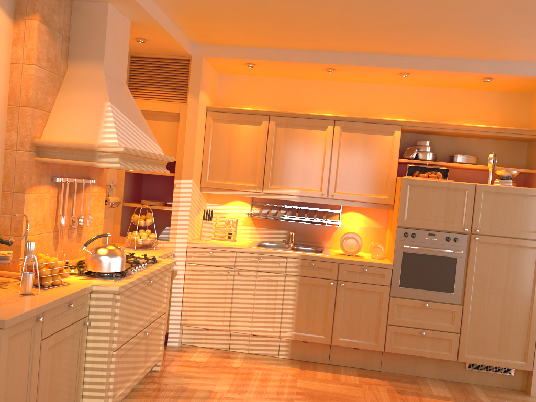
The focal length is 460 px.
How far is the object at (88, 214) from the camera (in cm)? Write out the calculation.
Endpoints: (90, 179), (91, 226)
Real size ≈ 33.7 cm
Size in pixels = √((91 − 90)² + (226 − 179)²) = 47 px
Distance = focal length × real size ÷ size in pixels = 460 × 33.7 ÷ 47 = 329.8 cm
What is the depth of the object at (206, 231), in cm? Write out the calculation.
Endpoints: (208, 221), (206, 240)
Real size ≈ 18.5 cm
Size in pixels = √((208 − 206)² + (240 − 221)²) = 19 px
Distance = focal length × real size ÷ size in pixels = 460 × 18.5 ÷ 19 = 447.9 cm
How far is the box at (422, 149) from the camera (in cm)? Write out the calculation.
Endpoints: (416, 148), (433, 149)
Real size ≈ 15.5 cm
Size in pixels = √((433 − 416)² + (149 − 148)²) = 17 px
Distance = focal length × real size ÷ size in pixels = 460 × 15.5 ÷ 17 = 419.4 cm
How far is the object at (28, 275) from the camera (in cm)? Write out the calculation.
Endpoints: (32, 238), (25, 295)
Real size ≈ 28.2 cm
Size in pixels = √((32 − 25)² + (295 − 238)²) = 57 px
Distance = focal length × real size ÷ size in pixels = 460 × 28.2 ÷ 57 = 227.6 cm
